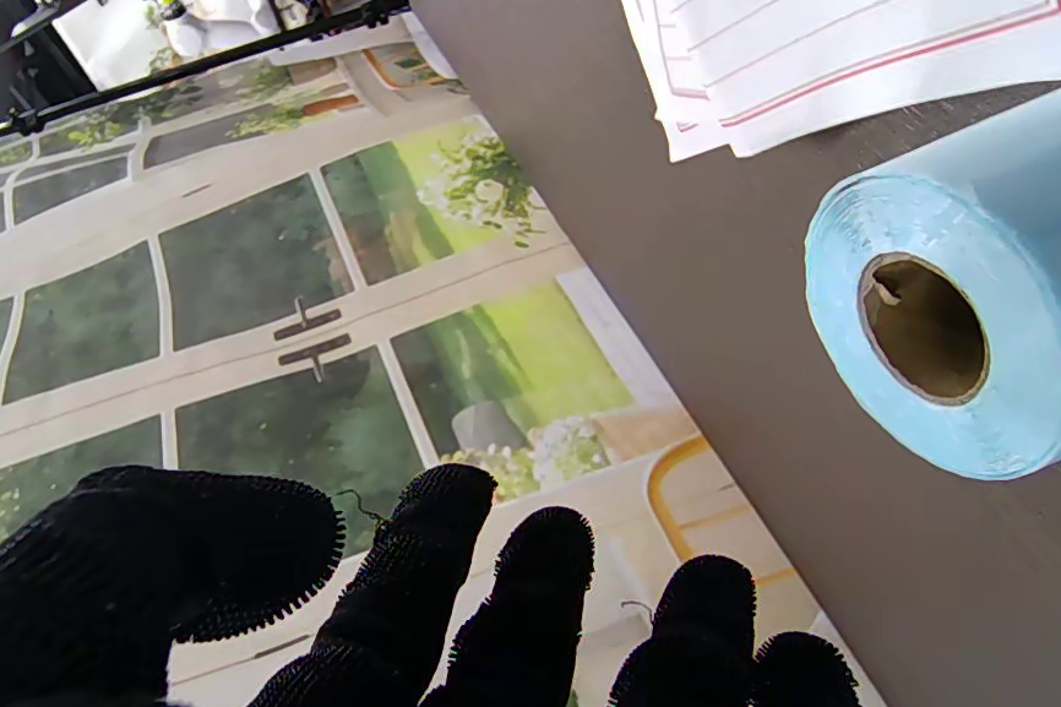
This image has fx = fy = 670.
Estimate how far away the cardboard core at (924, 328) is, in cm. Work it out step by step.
Physical size ~ 4.2 cm
Endpoints: (869, 269), (980, 388)
Size in pixels = sqrt((980 - 869)**2 + (388 - 269)**2) = 163 px
Depth = focal length * physical size / size in pixels = 670 * 4.2 / 163 = 17.3 cm
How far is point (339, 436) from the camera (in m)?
0.571
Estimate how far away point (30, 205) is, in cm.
90.7
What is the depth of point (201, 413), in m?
0.616
